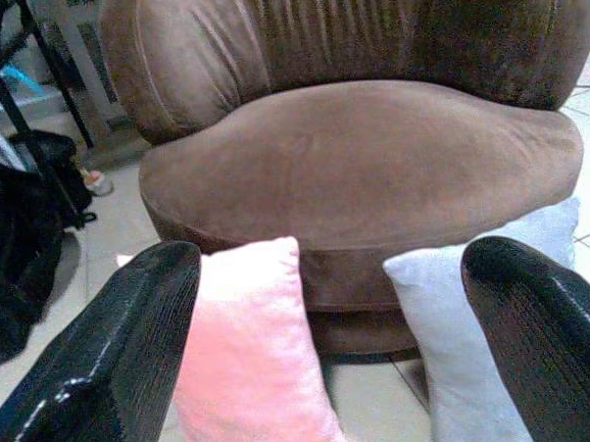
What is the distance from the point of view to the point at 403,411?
70.9 centimetres

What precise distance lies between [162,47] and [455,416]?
2.436 feet

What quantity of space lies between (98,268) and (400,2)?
963 millimetres

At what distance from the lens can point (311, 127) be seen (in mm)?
700

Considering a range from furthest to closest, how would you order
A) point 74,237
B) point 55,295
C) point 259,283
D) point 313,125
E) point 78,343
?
point 74,237 → point 55,295 → point 313,125 → point 259,283 → point 78,343

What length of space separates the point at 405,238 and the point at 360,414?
1.160 ft

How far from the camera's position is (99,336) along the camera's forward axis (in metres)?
0.063

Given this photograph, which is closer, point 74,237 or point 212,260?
point 212,260

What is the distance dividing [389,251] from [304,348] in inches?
6.79

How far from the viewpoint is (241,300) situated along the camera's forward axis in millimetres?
527

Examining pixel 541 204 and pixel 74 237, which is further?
pixel 74 237

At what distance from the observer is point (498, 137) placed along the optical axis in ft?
2.100

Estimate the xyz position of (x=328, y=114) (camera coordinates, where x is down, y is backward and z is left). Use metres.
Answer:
(-0.185, -0.733, -0.058)

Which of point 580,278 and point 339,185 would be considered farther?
point 339,185

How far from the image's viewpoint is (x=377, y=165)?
0.603m

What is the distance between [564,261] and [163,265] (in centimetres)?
56.7

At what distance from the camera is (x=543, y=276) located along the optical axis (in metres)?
0.073

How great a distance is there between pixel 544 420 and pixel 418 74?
918mm

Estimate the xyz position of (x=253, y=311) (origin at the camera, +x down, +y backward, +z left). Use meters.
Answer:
(0.114, -0.525, 0.051)

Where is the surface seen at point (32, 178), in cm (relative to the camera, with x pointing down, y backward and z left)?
(-11.8, -116.4, 72.4)

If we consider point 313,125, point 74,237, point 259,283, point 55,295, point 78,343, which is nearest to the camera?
point 78,343

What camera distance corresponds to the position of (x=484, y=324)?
0.095 m

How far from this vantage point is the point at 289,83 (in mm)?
929
